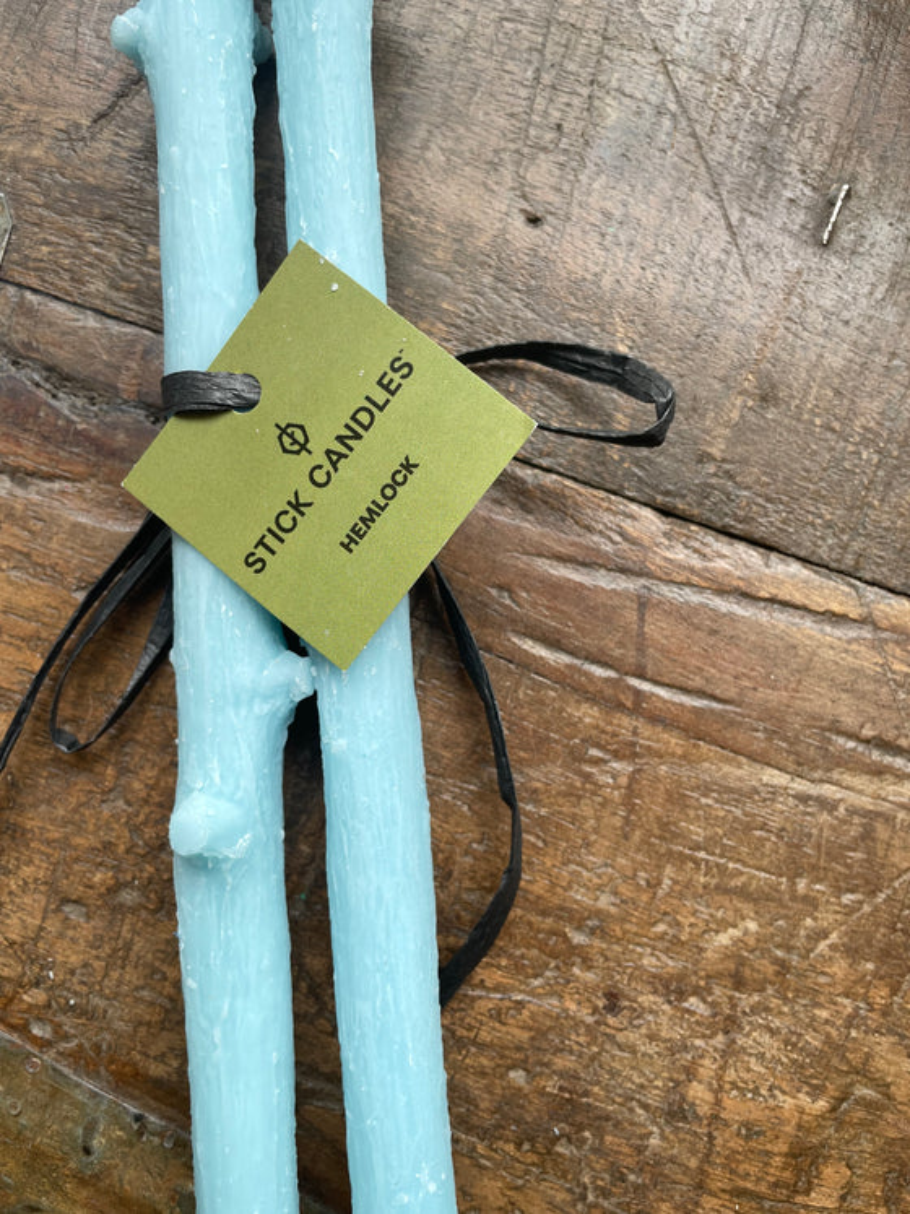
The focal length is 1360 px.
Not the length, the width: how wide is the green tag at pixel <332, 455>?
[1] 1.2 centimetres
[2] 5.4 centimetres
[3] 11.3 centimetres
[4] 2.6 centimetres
[2]
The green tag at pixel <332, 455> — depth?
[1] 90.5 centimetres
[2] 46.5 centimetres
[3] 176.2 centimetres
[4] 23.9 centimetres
[4]
